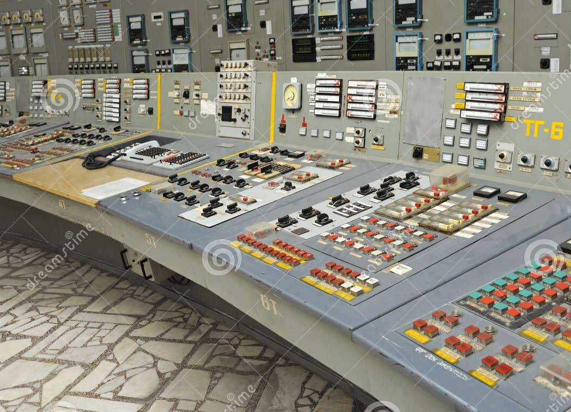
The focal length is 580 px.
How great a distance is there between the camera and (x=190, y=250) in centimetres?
229

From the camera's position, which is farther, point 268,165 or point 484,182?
point 268,165

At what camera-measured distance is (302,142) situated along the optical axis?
3269 millimetres

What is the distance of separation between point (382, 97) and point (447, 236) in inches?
42.4

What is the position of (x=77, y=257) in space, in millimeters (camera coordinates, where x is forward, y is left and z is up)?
(4654, 1653, -404)

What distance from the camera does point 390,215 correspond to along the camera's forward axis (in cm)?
218

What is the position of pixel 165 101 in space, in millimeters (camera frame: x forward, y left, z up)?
(4145, 862, 749)

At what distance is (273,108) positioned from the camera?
343 cm

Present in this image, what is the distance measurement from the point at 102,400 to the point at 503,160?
216 centimetres

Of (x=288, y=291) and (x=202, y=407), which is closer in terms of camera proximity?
(x=288, y=291)

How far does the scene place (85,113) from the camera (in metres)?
4.83

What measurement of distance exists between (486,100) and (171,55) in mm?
4385

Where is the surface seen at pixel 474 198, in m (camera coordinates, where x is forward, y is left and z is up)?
(2.27, -0.75, 0.03)

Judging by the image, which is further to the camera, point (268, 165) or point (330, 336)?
point (268, 165)

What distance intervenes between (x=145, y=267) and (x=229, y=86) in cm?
126

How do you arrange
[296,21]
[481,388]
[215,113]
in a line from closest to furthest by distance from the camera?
1. [481,388]
2. [215,113]
3. [296,21]

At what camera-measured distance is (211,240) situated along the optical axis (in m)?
2.23

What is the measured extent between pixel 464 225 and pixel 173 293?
2.36m

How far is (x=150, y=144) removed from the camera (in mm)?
3762

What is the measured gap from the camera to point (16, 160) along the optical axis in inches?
155

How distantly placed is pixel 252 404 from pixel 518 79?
1.87 metres

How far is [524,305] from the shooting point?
59.0 inches

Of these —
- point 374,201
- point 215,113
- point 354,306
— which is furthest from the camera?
point 215,113
